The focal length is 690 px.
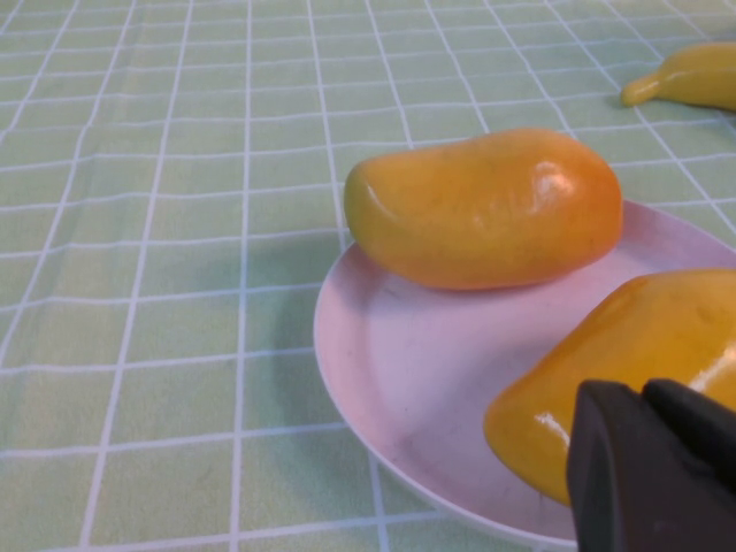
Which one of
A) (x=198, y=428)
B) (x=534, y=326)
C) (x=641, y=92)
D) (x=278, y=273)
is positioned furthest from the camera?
(x=641, y=92)

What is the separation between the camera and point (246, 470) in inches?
9.64

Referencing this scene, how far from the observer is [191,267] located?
328mm

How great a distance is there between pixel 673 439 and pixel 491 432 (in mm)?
131

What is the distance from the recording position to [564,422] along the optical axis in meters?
0.201

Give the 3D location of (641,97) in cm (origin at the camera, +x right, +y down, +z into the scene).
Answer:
(16.9, -11.5, 42.6)

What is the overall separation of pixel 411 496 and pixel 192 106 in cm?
30.8

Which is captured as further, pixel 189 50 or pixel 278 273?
pixel 189 50

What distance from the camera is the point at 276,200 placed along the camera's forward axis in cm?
36.7

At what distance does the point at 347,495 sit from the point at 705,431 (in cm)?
16.3

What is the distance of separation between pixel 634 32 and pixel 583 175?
0.300 m

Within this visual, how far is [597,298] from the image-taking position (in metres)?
0.302

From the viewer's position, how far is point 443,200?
266 millimetres

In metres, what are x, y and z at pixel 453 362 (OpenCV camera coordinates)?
(0.036, 0.031, 0.278)

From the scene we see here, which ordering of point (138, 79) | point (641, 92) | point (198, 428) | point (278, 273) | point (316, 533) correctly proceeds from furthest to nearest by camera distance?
point (138, 79)
point (641, 92)
point (278, 273)
point (198, 428)
point (316, 533)

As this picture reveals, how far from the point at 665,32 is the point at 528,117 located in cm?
16.7

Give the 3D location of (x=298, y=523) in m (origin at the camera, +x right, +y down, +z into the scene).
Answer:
(-0.021, 0.078, 0.229)

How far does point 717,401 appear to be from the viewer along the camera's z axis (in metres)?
0.196

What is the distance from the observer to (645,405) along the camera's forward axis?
0.330ft

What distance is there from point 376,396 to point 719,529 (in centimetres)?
19.9

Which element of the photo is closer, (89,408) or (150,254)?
(89,408)

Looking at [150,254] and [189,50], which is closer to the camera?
[150,254]

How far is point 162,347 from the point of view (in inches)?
11.41
